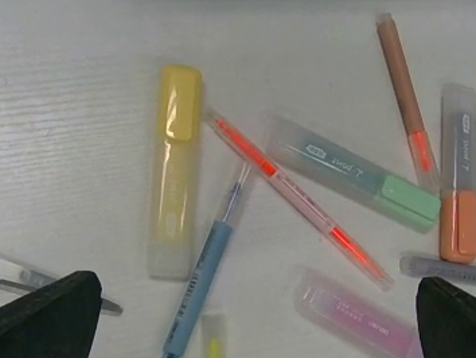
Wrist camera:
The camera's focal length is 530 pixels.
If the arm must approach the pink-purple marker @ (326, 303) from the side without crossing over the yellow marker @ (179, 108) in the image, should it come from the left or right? right
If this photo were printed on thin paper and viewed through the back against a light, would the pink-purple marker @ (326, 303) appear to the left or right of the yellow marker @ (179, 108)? left
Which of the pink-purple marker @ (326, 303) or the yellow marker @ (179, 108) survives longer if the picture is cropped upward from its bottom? the yellow marker
